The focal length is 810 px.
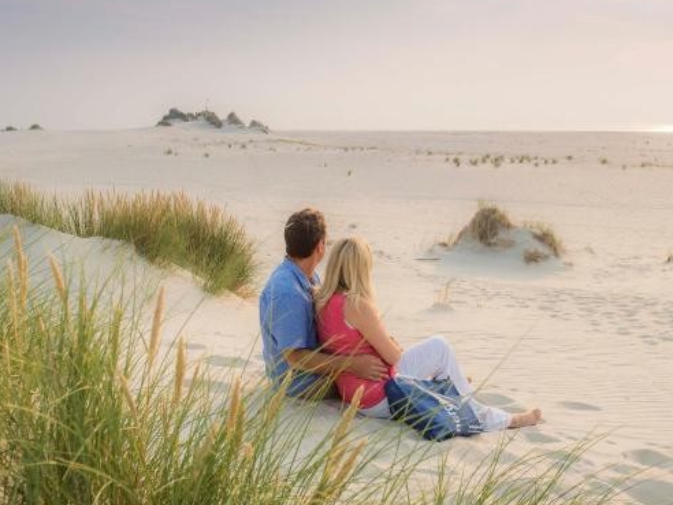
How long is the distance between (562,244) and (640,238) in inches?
142

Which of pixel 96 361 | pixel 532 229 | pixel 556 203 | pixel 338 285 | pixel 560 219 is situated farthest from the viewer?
pixel 556 203

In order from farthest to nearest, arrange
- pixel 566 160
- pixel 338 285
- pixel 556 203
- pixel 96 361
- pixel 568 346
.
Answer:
pixel 566 160, pixel 556 203, pixel 568 346, pixel 338 285, pixel 96 361

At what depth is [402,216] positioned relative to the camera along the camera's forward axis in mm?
21450

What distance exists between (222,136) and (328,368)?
55.6m

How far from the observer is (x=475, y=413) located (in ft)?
17.2

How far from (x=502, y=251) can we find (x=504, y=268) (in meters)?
0.80

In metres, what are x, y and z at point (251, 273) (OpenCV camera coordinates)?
(-1.11, 0.26, 10.66)

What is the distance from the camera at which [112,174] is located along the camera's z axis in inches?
1287

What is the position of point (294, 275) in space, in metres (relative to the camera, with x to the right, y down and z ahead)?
(-0.27, 0.15, 5.33)

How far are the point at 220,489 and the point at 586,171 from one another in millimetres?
38267

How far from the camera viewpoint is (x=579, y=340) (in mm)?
8987

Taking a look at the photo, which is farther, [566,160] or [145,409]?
[566,160]

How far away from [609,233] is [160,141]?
37893mm

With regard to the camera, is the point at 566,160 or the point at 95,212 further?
the point at 566,160

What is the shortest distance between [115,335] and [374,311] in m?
2.90

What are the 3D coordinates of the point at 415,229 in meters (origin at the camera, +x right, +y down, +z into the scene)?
(1.86, -0.55, 19.06)

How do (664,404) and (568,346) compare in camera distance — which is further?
(568,346)

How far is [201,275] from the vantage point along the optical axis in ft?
31.5

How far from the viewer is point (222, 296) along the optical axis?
928 centimetres

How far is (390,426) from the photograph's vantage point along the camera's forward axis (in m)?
4.89

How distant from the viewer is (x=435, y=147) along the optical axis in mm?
74188

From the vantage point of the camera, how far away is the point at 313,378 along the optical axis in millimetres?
5427
